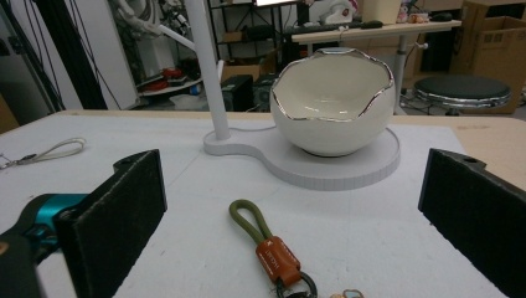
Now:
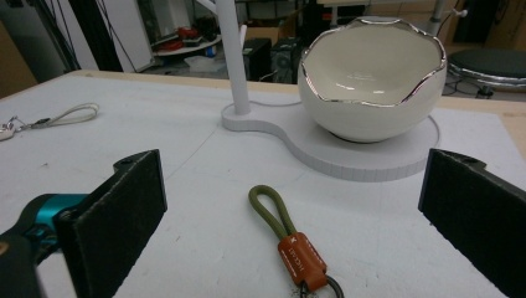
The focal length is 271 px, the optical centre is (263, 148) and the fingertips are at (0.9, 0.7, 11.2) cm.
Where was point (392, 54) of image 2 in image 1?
[351, 78]
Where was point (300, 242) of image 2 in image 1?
[276, 245]
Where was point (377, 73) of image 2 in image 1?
[340, 96]
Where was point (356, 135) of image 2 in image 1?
[325, 150]
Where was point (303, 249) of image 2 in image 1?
[278, 251]
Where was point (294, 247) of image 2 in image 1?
[270, 249]
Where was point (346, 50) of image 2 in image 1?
[312, 77]
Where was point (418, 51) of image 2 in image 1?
[371, 74]
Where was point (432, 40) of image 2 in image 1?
[381, 65]
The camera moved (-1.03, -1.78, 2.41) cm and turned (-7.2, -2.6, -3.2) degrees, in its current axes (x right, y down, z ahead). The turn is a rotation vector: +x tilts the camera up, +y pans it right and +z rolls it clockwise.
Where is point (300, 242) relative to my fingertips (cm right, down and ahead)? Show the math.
Same point in image 1: (276, 245)
Lens distortion: small
Without the rotation = (276, 245) rotated by (7.2, 2.6, 3.2) degrees = (283, 209)
Disparity in y = 209 - 242 = -33 px
Pixels from centre = 209 - 148 = 61 px
Depth = (focal length * move down - pixels from centre * move ahead) / disparity = (271 * (-1.78) - 61 * 2.41) / (-33) = (-482.38 - 147.01) / (-33) = -629.39 / (-33) = 19.1 cm
Right of the camera = (x - centre x) * depth / focal length = (300 - 263) * 19.1 / 271 = 2.6 cm
Down from the camera = (y - centre y) * depth / focal length = (242 - 148) * 19.1 / 271 = 6.6 cm
From the fingertips = (right, down, depth) - fingertips = (2.6, 6.6, 19.1) - (0.9, 0.7, 11.2) = (1.7, 5.9, 7.9) cm
Between the fingers? no
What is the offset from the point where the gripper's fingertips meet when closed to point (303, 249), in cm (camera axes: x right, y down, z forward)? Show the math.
Same point in image 1: (278, 251)
Lens distortion: small
Without the rotation = (278, 251) rotated by (7.2, 2.6, 3.2) degrees = (285, 215)
Disparity in y = 215 - 249 = -34 px
Pixels from centre = 215 - 148 = 67 px
Depth = (focal length * move down - pixels from centre * move ahead) / disparity = (271 * (-1.78) - 67 * 2.41) / (-34) = (-482.38 - 161.47) / (-34) = -643.85 / (-34) = 18.9 cm
Right of the camera = (x - centre x) * depth / focal length = (303 - 263) * 18.9 / 271 = 2.8 cm
Down from the camera = (y - centre y) * depth / focal length = (249 - 148) * 18.9 / 271 = 7.0 cm
From the fingertips = (right, down, depth) - fingertips = (2.8, 7.0, 18.9) - (0.9, 0.7, 11.2) = (1.9, 6.3, 7.7) cm
Between the fingers? no
